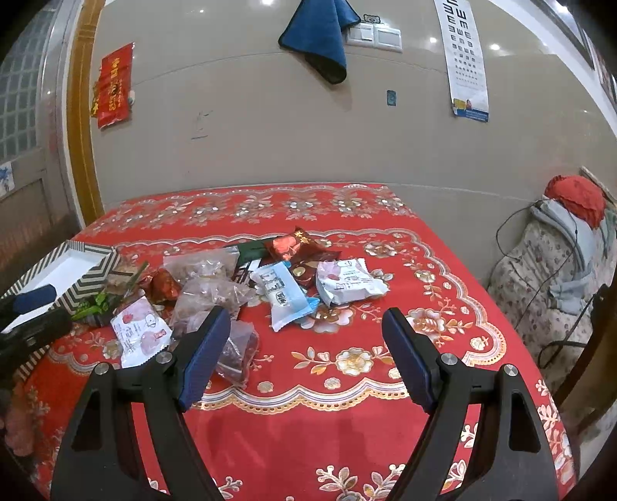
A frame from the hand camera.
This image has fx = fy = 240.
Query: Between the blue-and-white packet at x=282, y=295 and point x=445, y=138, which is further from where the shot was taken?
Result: Point x=445, y=138, it's more distant.
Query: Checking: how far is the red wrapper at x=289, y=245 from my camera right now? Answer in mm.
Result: Looks like 291 millimeters.
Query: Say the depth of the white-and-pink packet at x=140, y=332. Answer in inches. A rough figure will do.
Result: Depth: 7 inches.
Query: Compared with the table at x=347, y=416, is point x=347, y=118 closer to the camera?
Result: No
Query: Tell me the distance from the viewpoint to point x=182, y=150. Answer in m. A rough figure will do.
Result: It's roughly 0.60 meters from the lens.
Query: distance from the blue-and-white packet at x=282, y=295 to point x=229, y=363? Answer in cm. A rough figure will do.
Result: approx 9 centimeters
